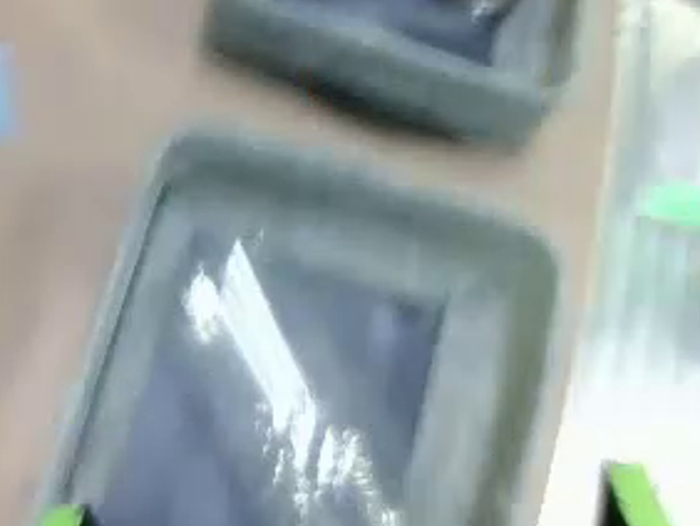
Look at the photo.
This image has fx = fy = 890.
depth of the spot at (376,135)	56.4 cm.
the spot at (621,514) camera depth	12.9 cm.
Distance (the spot at (621,514), the spot at (234,308))	38.3 cm.
the spot at (234,308) depth	49.7 cm.
sensor-to-spot at (8,294) distance	47.7 cm.
